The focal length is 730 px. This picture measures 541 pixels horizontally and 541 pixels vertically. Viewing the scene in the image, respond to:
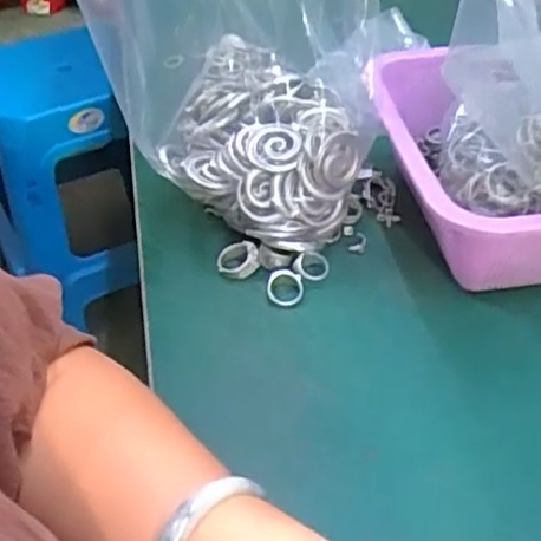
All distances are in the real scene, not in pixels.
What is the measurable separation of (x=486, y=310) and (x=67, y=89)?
35.97 inches

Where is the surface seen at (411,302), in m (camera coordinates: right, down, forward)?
(0.092, 0.021, 0.470)

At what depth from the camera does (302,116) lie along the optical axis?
51.3 cm

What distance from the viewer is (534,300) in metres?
0.472

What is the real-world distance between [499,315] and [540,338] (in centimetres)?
2.9

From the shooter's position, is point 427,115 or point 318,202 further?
point 427,115

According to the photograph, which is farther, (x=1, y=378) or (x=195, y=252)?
(x=195, y=252)

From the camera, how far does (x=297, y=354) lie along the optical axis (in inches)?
17.39

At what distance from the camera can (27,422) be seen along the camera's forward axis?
292 millimetres

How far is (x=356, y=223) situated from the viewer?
524mm

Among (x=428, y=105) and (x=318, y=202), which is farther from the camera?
(x=428, y=105)

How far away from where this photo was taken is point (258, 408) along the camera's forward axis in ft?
1.412

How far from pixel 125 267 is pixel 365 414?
931 millimetres

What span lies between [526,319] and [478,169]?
99 mm

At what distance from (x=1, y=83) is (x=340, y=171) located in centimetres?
89.1

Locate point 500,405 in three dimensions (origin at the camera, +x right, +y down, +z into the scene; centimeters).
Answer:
(13.1, 7.7, 41.4)

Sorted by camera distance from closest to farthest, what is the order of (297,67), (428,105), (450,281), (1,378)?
(1,378) → (450,281) → (297,67) → (428,105)

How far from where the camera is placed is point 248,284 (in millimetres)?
482

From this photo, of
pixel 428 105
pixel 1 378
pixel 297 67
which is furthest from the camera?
pixel 428 105

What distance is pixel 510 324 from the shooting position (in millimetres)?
453

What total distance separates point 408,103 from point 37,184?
2.460 ft

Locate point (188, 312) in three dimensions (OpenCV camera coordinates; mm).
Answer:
(-52, 27, 470)

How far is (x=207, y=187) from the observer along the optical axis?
0.497 meters
